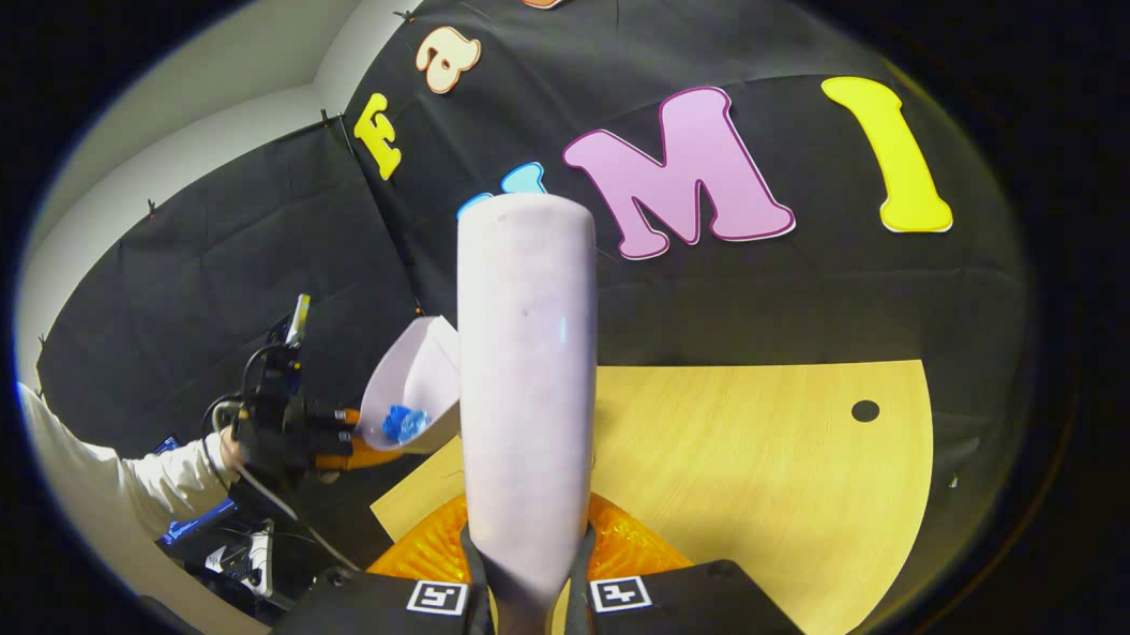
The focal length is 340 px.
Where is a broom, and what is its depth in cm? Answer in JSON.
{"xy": [526, 386], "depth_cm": 8.4}
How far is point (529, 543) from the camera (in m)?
0.09
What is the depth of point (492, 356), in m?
0.09
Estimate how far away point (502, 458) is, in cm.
8.6
